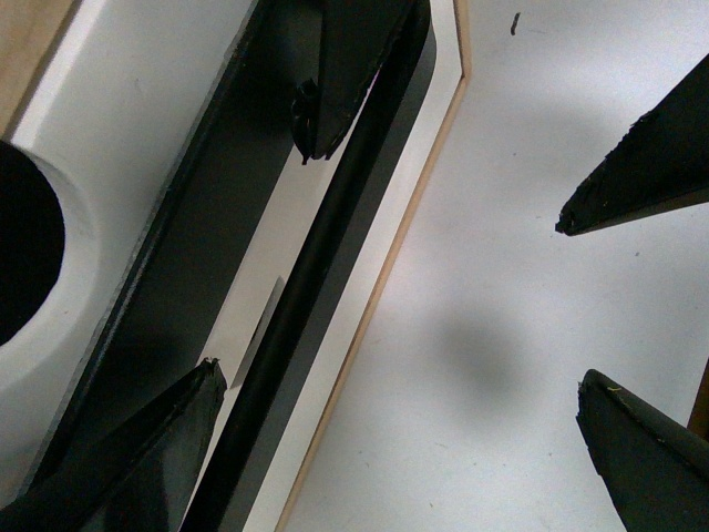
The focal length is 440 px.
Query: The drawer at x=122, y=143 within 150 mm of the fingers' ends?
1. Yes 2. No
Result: 1.
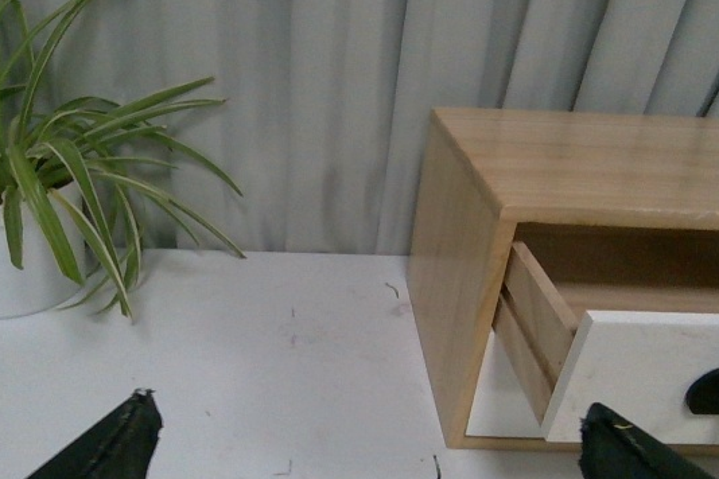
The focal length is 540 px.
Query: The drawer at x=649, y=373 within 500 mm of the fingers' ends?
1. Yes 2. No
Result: 1.
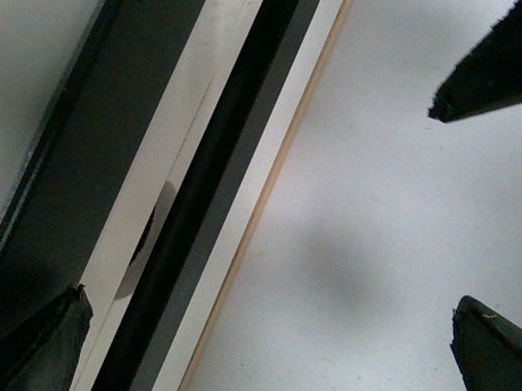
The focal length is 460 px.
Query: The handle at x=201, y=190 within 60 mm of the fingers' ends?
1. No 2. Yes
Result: 2.
